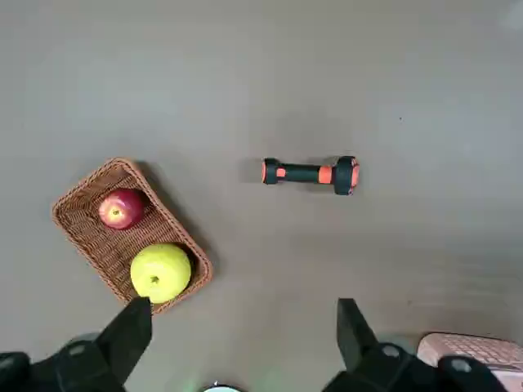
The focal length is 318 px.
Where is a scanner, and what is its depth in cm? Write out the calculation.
Position in the image: (310, 172)
Opposite edges: (261, 175), (358, 175)
Apparent size = 358 − 261 = 97 px
Actual size ≈ 17.3 cm
Distance from the camera = focal length × actual size / apparent size = 318 × 17.3 / 97 = 56.7 cm
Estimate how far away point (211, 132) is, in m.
0.63
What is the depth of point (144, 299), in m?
0.14
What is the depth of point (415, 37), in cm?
60.3
